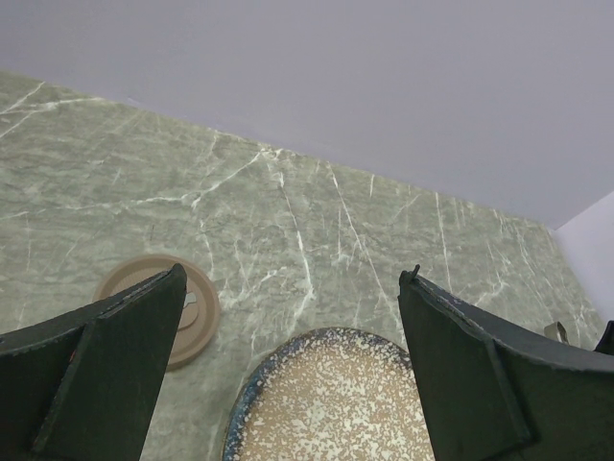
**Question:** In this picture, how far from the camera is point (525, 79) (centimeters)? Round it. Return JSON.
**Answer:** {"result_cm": 57}

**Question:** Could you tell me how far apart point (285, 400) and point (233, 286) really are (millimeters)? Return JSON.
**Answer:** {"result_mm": 133}

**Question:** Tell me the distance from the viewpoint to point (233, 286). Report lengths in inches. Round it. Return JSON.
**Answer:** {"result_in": 17}

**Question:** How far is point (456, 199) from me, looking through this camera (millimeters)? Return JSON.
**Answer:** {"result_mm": 754}

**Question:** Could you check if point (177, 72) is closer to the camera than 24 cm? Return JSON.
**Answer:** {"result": false}

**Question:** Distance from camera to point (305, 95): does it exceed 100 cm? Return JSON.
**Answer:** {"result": false}

